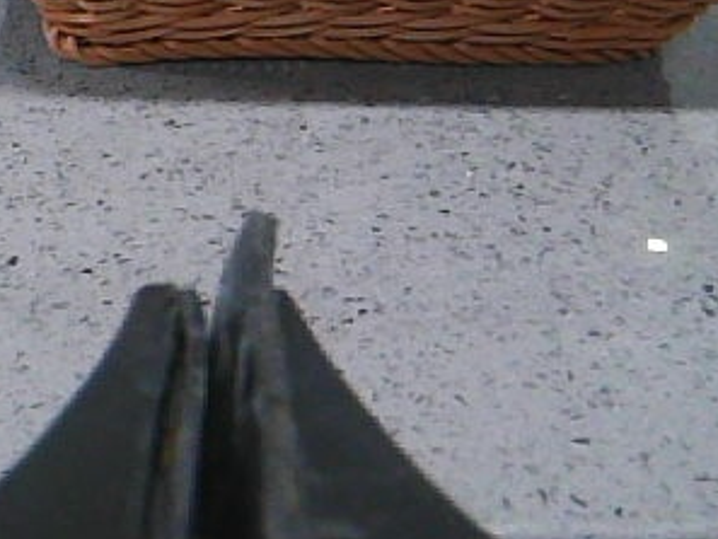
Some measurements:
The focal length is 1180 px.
**Question:** Work out whether point column 168, row 342 or point column 641, row 189 is the more distant one. Use a full sentence.
**Answer:** Of the pair point column 168, row 342 and point column 641, row 189, the one farther out is point column 641, row 189.

**Question:** Looking at this photo, what's the depth of point column 537, row 284? Use a full sentence.
**Answer:** The z-distance from the camera to point column 537, row 284 is 0.252 m.

**Question:** At what distance from the camera does point column 617, row 525 appear? Use a full sentence.
**Answer:** By my estimate, point column 617, row 525 is 0.202 m from the camera.

**Question:** Range to point column 390, row 450? Use a full sentence.
**Answer:** From the lens, point column 390, row 450 is about 0.086 m away.

